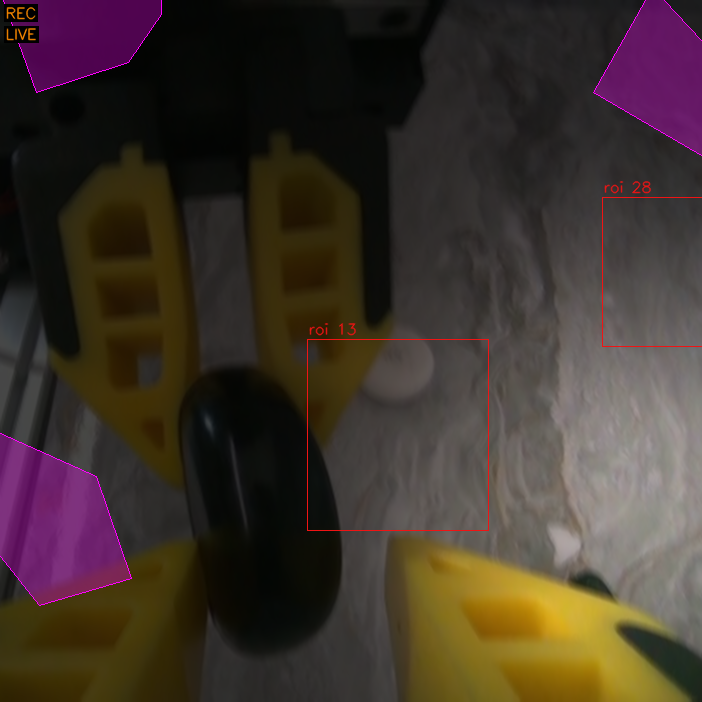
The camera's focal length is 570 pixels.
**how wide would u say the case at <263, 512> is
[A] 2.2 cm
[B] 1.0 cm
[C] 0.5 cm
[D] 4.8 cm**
[A] 2.2 cm

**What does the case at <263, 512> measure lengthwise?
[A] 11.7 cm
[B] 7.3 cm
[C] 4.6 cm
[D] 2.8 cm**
[C] 4.6 cm

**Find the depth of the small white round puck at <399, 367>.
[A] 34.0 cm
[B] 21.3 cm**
[A] 34.0 cm

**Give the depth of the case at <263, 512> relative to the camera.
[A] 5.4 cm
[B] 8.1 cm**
[B] 8.1 cm

